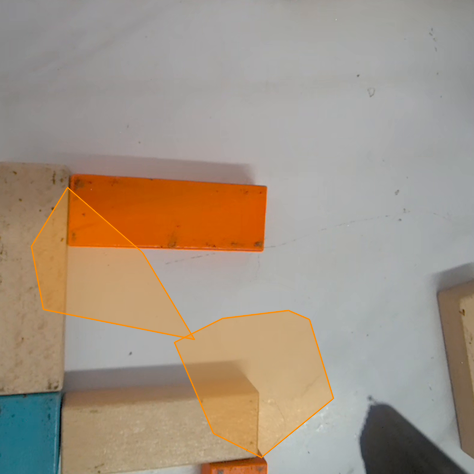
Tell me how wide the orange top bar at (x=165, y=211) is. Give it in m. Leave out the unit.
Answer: 0.029
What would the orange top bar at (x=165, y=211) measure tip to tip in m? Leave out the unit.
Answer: 0.088
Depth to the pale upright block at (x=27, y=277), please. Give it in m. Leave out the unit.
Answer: 0.167
